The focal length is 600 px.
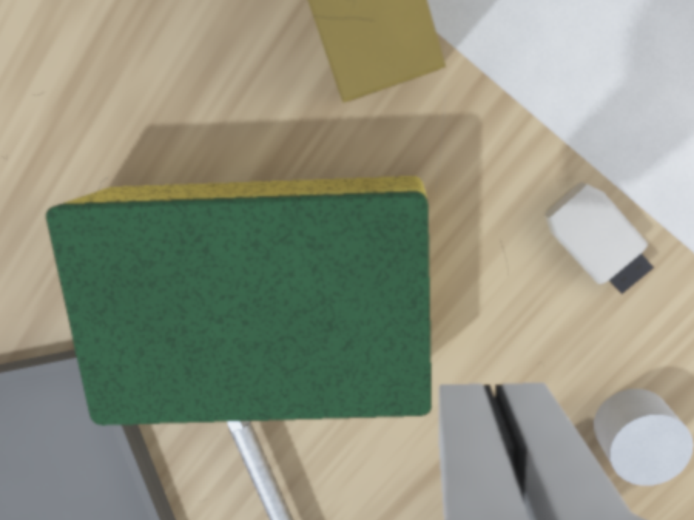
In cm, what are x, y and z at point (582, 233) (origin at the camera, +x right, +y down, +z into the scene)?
(7.8, -0.9, 19.6)

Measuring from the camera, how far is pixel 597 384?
220 mm

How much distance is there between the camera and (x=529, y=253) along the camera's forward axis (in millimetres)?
209

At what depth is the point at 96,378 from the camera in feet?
0.630

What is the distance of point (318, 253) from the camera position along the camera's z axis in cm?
17.5

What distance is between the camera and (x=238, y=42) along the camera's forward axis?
0.199 metres

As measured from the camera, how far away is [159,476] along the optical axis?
9.68 inches

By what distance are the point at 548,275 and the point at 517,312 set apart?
1.7 cm

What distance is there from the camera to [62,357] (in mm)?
227

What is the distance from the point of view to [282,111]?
20.3cm

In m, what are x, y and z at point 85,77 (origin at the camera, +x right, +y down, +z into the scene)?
(-0.084, -0.059, 0.206)

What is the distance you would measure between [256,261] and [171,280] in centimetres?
2.6
